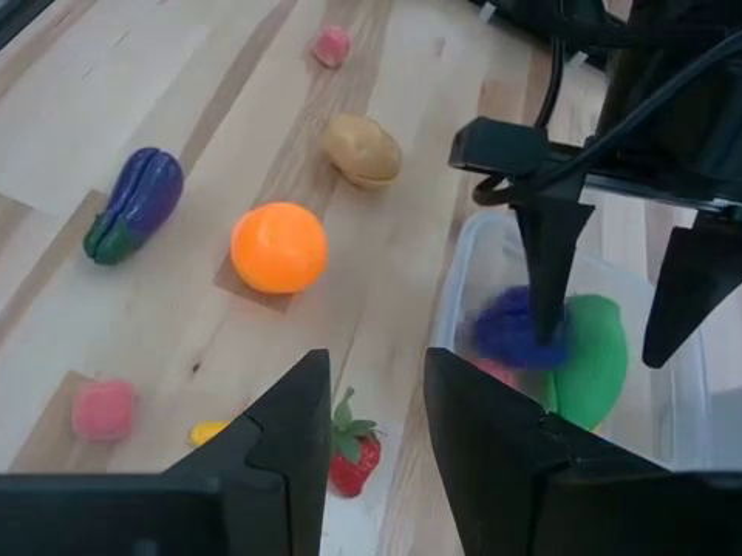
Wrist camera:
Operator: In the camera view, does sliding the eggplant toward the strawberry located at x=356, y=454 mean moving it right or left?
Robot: right
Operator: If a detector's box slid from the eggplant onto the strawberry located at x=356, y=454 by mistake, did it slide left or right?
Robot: right
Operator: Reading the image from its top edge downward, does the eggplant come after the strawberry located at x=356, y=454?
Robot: no
